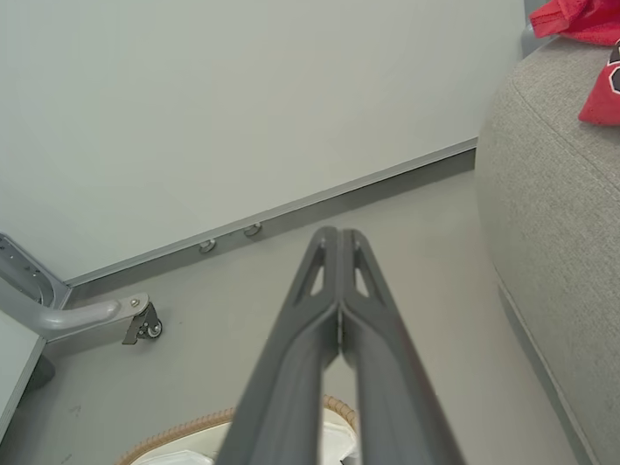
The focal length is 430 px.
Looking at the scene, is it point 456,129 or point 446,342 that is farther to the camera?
point 456,129

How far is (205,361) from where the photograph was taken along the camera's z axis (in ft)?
2.35

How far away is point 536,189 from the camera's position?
304 millimetres

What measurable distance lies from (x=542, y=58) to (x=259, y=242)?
0.63m

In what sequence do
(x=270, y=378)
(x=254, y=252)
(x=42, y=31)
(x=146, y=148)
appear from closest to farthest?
(x=270, y=378)
(x=42, y=31)
(x=146, y=148)
(x=254, y=252)

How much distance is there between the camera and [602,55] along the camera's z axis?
0.29 m

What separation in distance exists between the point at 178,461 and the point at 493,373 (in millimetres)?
371

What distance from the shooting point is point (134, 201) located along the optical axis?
2.508 feet

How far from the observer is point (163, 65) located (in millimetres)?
604

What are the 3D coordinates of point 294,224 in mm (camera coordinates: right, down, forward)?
(-31, -17, 863)

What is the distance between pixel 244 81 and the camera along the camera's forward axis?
626 millimetres

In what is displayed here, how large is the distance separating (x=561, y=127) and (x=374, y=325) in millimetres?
283

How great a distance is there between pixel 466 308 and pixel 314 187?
32.7 cm

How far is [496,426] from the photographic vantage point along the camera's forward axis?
481 millimetres

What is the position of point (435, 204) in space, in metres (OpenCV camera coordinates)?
(0.221, -0.050, 0.749)

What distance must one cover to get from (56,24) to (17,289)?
485 millimetres

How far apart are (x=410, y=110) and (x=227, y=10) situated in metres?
0.31

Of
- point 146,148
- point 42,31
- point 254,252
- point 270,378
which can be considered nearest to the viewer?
point 270,378

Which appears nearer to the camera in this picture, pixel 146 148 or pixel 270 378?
pixel 270 378

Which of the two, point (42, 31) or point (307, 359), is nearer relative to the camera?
point (307, 359)

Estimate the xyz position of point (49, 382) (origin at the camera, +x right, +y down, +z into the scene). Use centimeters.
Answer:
(-49.2, 28.3, 83.1)

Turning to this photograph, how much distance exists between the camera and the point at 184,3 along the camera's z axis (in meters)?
0.55

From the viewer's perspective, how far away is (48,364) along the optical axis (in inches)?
33.07
